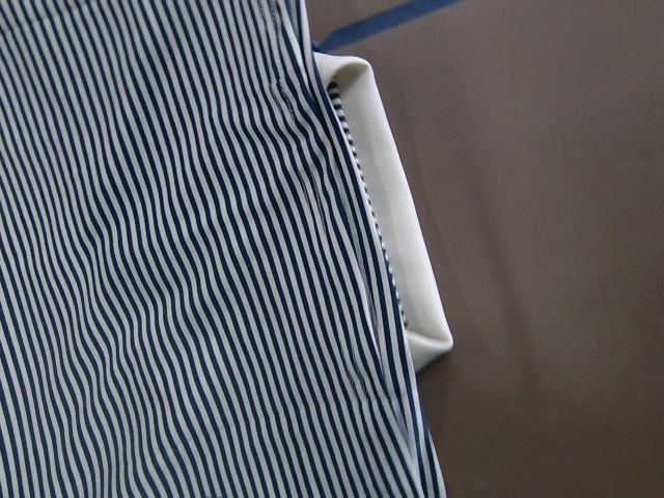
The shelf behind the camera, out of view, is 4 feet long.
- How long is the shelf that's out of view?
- 4 feet
- Checking: how far is the point seen at (x=388, y=208) from my camera right now? A rough figure will do.
- approx. 25 centimeters
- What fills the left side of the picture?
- It's a piece of striped fabric in dark blue and white.
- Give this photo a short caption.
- Striped cloth on a brown surface
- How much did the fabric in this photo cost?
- The photo can't show what the fabric cost, so I can't tell.
- Camera distance of the surface at (x=306, y=161)? A rough figure will do.
- approx. 25 centimeters
